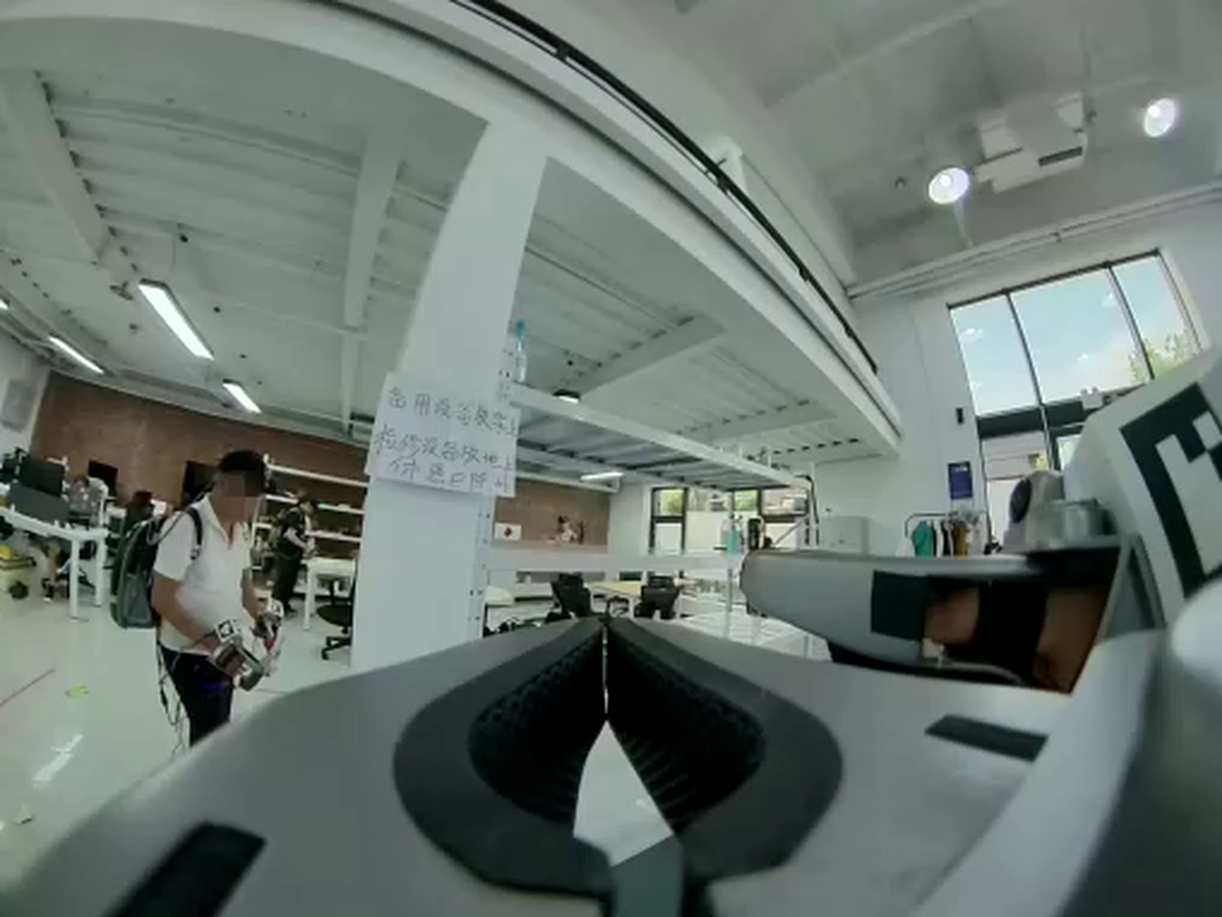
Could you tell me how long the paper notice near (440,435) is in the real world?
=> Best guess, 11.3 in.
